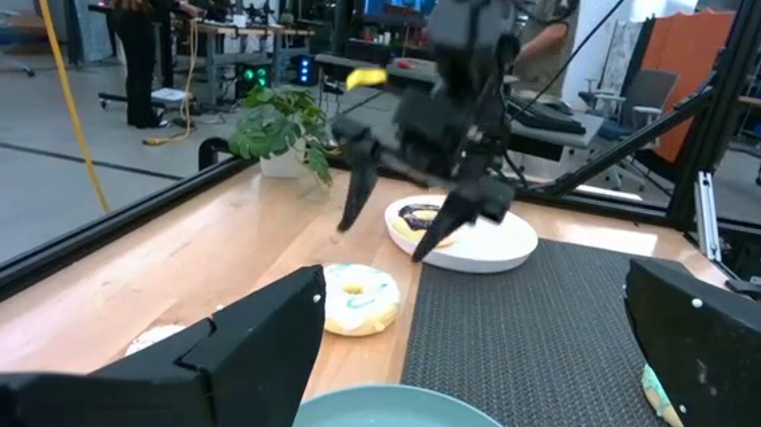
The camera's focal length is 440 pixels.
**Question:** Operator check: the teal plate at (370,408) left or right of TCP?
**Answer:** left

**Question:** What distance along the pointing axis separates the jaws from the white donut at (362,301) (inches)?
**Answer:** 8.8 in

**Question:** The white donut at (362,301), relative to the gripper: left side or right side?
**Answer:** left

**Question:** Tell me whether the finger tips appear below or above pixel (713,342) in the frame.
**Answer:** above

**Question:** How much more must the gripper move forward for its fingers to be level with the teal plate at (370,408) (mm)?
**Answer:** 119 mm

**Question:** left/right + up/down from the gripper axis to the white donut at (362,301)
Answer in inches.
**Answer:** 2.8 in left, 6.2 in down

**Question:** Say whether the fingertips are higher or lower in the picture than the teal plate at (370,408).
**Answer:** higher

